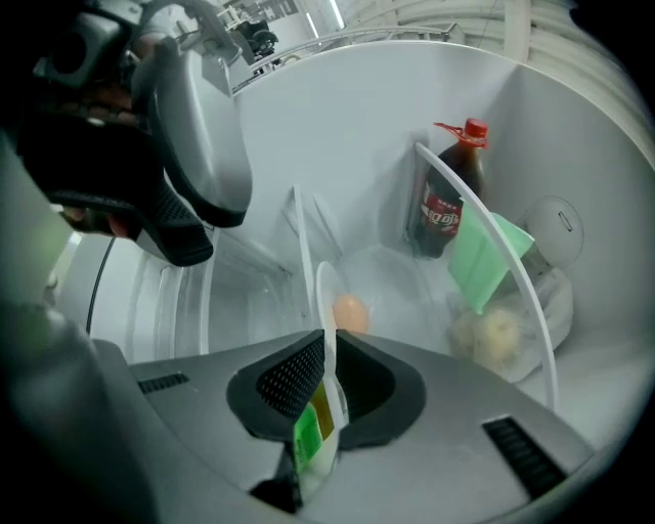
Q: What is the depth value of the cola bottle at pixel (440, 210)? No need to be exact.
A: Roughly 21 cm.
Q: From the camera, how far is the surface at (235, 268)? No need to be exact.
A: Roughly 37 cm.
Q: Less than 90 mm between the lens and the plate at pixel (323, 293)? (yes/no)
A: No.
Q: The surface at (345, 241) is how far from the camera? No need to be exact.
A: Roughly 39 cm.
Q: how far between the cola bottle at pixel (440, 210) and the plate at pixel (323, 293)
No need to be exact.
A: Roughly 22 cm.
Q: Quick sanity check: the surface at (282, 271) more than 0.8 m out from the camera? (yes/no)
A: No.
